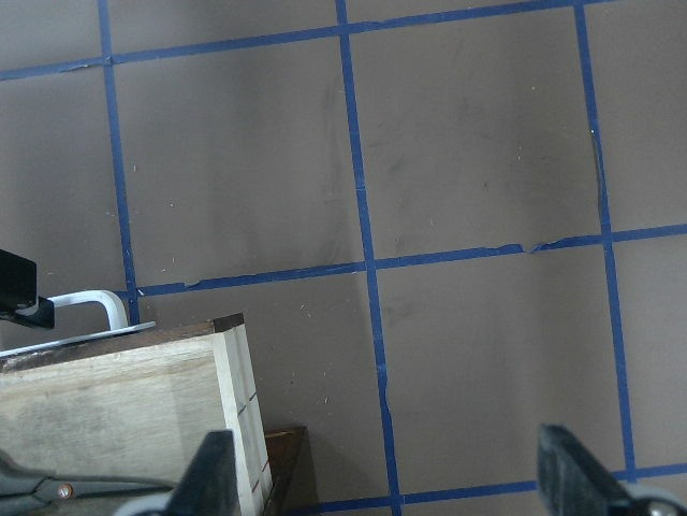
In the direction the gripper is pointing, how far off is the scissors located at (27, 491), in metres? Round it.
approx. 0.20 metres

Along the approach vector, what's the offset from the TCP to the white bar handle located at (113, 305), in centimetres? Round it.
approx. 28 centimetres

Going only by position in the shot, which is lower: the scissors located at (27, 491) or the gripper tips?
the scissors located at (27, 491)

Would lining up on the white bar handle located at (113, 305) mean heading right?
no

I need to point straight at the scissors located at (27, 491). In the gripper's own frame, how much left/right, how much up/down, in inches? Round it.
left by 10 inches; down by 5 inches

